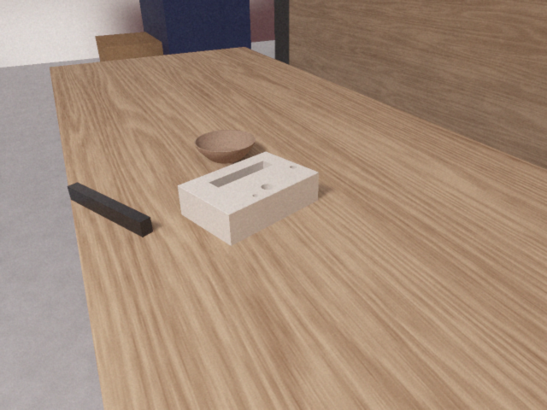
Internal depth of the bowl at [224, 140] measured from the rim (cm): 2
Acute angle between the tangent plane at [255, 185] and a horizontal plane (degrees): 0
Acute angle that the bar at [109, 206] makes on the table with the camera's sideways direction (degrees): 38
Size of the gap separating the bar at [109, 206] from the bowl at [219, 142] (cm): 14
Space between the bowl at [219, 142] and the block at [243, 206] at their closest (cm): 4
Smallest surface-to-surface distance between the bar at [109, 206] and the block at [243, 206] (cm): 4
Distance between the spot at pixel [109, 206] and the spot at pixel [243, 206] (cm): 14
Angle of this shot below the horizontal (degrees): 30
